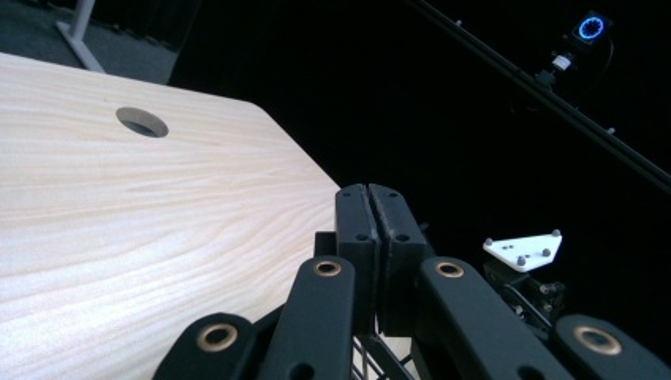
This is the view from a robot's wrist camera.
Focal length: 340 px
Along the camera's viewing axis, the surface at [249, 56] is 151.3 centimeters out.
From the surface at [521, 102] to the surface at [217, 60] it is 120.1 centimeters.
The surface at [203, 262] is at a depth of 26.1 centimeters.
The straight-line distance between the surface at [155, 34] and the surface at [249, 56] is 114.9 centimeters.
